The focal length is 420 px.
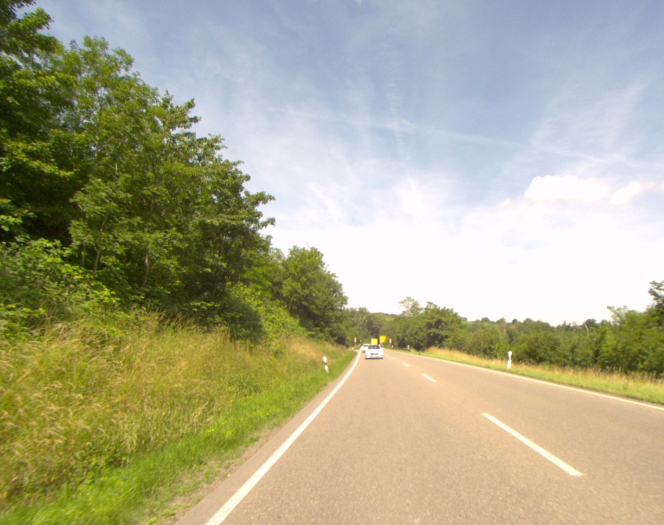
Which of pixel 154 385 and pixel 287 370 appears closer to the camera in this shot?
pixel 154 385

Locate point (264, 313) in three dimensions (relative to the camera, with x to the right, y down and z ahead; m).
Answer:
(-4.29, 3.42, 28.50)

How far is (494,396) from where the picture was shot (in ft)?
39.4

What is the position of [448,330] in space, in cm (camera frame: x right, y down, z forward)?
(1755, 991, 6043)

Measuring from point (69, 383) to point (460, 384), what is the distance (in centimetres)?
1302

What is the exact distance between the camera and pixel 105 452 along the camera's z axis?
567cm

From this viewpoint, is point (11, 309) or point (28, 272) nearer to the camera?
point (11, 309)

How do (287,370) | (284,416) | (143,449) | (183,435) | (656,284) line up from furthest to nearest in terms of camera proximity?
(656,284) → (287,370) → (284,416) → (183,435) → (143,449)

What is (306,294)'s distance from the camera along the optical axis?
46.9m

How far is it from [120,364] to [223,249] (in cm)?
960

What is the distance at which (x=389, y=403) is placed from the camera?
1138 cm

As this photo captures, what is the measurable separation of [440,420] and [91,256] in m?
11.1

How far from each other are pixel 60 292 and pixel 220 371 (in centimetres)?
433

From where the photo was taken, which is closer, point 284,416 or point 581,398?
point 284,416

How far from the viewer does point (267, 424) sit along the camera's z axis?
28.8ft

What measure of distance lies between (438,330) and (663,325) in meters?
33.2

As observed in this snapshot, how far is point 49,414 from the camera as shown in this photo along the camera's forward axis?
6.06 metres

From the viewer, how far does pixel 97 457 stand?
19.3 feet

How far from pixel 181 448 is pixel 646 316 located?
32.0m

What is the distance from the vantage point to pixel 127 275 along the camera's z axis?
1540 centimetres

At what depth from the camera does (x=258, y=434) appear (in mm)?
7890

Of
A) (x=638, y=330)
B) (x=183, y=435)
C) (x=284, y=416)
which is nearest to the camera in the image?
(x=183, y=435)

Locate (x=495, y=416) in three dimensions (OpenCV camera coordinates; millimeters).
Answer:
(3717, 3409, 8719)
